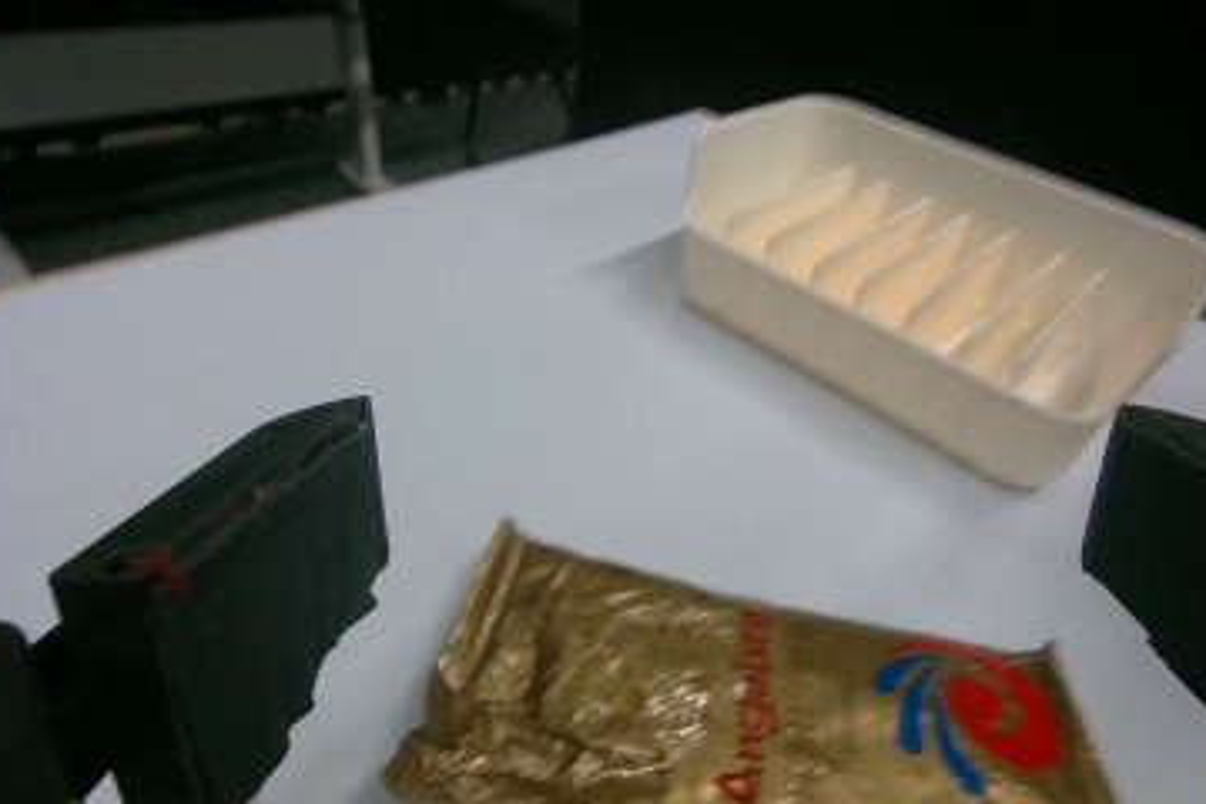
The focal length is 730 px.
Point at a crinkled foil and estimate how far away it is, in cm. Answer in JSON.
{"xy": [628, 688], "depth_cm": 20.4}
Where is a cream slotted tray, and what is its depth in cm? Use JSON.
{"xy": [976, 293], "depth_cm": 37.2}
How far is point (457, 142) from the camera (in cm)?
214.7
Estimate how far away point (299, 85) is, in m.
1.62
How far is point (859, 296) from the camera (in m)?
0.33
